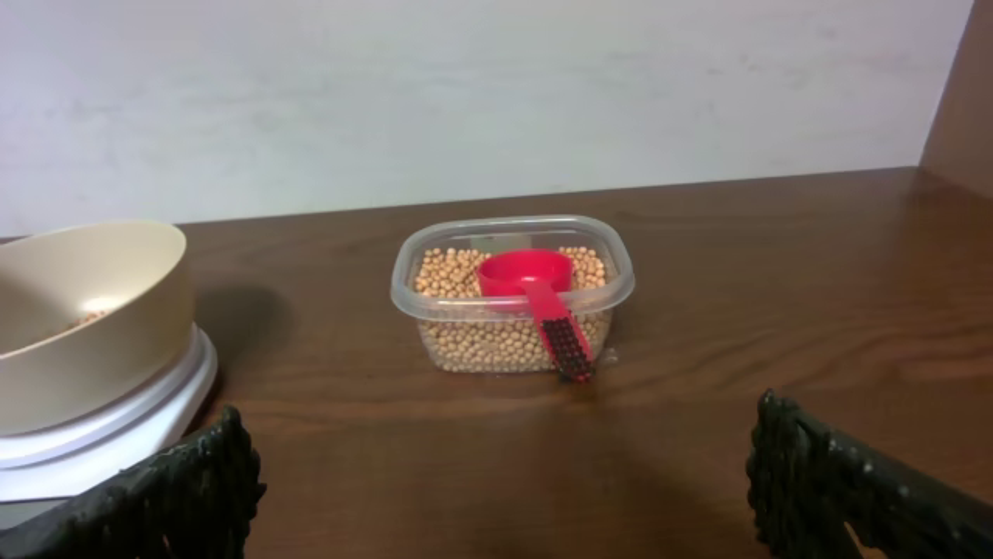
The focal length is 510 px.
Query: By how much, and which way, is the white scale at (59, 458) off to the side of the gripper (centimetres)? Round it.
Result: Left: 24 cm.
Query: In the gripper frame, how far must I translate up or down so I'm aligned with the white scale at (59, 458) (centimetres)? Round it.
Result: Down: 14 cm.
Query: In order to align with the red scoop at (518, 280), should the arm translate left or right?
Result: Right.
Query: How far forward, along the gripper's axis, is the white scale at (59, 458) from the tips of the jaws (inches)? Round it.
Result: About 5 in.
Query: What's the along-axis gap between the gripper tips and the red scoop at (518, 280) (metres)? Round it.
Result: About 0.23 m.
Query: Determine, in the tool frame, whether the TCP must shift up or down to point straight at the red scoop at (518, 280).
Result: Down.
